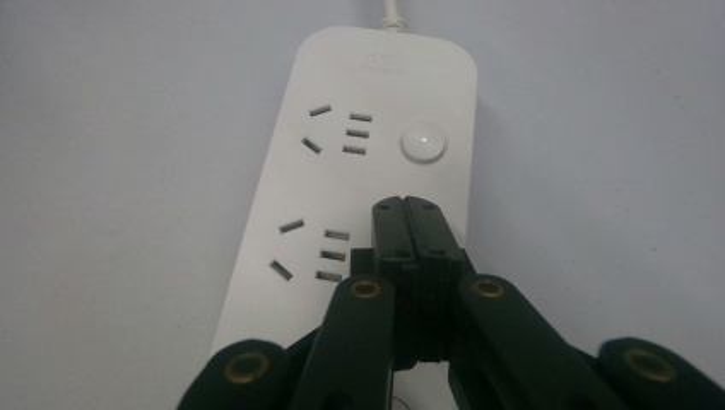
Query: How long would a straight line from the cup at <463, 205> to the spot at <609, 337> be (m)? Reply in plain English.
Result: This photo doesn't show any cup.
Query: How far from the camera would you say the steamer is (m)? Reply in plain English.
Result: I'd need a view that shows the steamer, and this one doesn't.
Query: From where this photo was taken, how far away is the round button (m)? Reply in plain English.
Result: The round button is at a depth of 0.12 metres.
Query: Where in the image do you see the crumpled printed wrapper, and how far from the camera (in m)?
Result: I don't see a crumpled printed wrapper.
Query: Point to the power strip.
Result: <342, 195>
